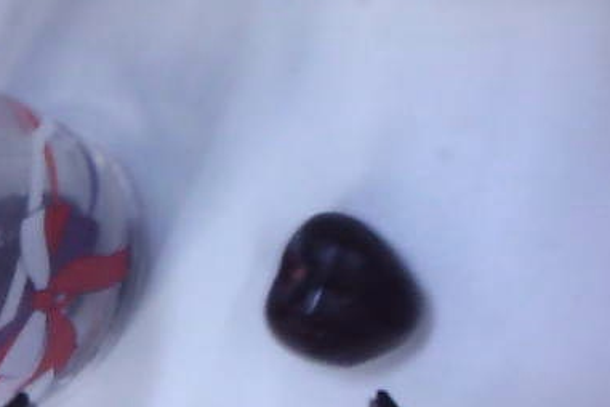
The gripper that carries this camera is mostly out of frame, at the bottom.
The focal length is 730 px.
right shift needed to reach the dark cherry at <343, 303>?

Yes.

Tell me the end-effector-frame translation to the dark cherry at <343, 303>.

Right 2.2 cm, down 2.3 cm, forward 3.9 cm.

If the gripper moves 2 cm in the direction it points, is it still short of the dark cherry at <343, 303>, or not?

Yes.

